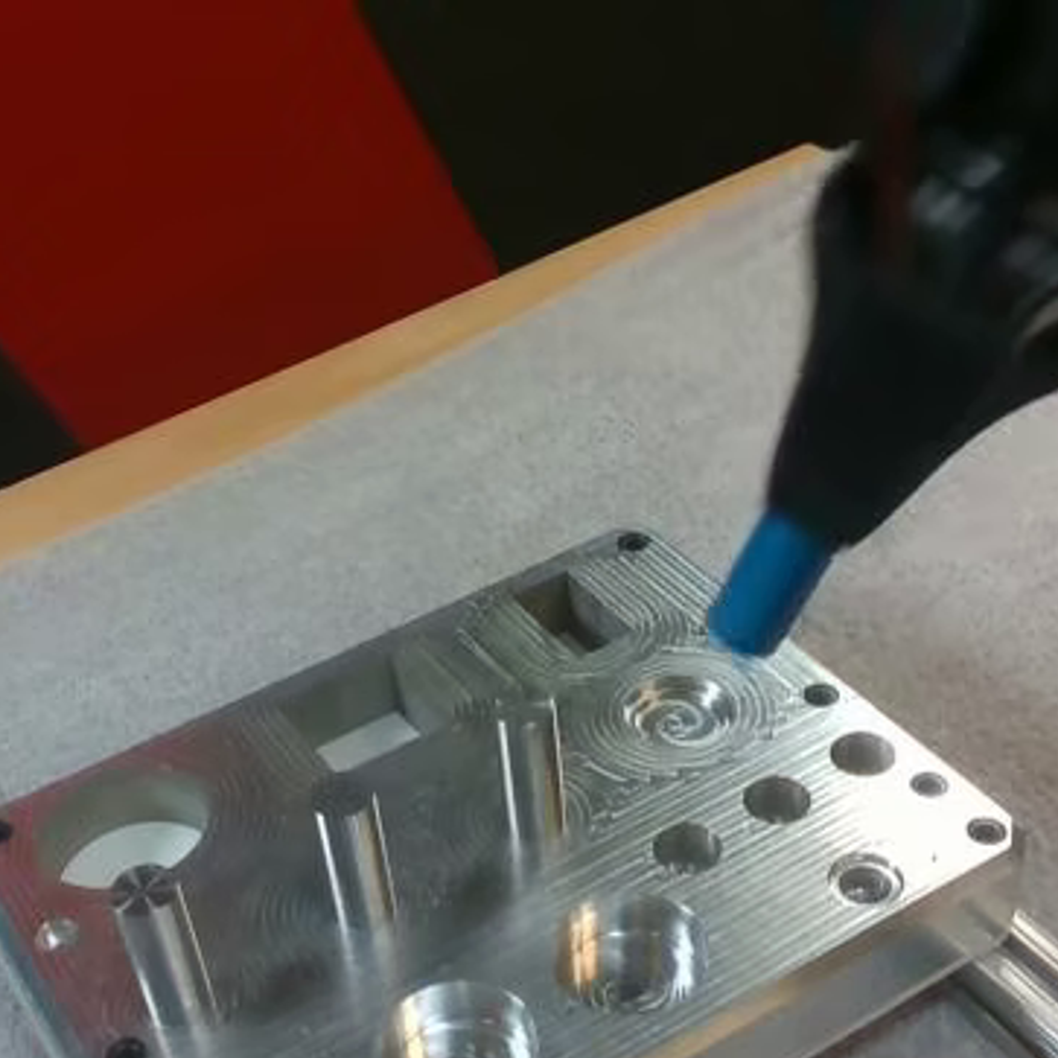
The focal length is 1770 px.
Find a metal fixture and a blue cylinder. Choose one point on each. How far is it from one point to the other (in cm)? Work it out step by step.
Metal fixture: at (394, 878), depth ~ 48.0 cm
Blue cylinder: at (770, 581), depth ~ 32.4 cm
Gap across the image ~ 10.2 cm
Depth gap = 48.0 - 32.4 = 15.6 cm
Straight-line distance = sqrt(gap across the image**2 + depth gap**2) = sqrt(10.2**2 + 15.6**2) = 18.6 cm
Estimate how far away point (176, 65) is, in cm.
100.7
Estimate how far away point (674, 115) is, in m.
1.242
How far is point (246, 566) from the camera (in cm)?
68.2
